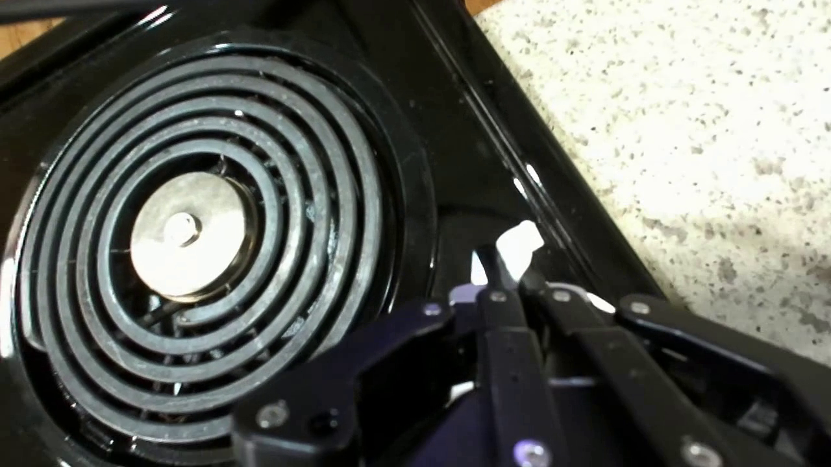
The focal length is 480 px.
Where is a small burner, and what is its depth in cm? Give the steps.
Pixel: (191, 240)
Opposite edges: (170, 298), (216, 175)
Apparent size = sqrt((216 - 170)**2 + (298 - 175)**2) = 131 px
Real size ~ 6.3 cm
Distance = focal length * real size / apparent size = 480 * 6.3 / 131 = 23.1 cm
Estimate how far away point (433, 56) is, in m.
0.23
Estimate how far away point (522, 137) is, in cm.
20.2
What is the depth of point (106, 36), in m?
0.30
